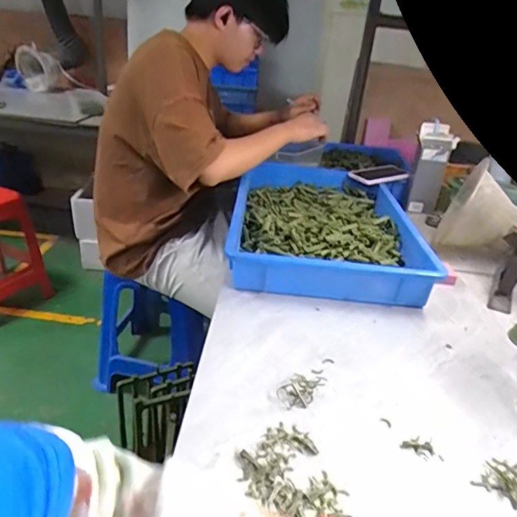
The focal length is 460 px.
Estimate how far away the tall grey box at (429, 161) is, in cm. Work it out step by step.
Endpoints: (437, 119), (420, 213)
Physical size ≈ 25.4 cm
Apparent size = √((437 − 420)² + (213 − 119)²) = 96 px
Depth = focal length × physical size ÷ apparent size = 460 × 25.4 ÷ 96 = 121.7 cm
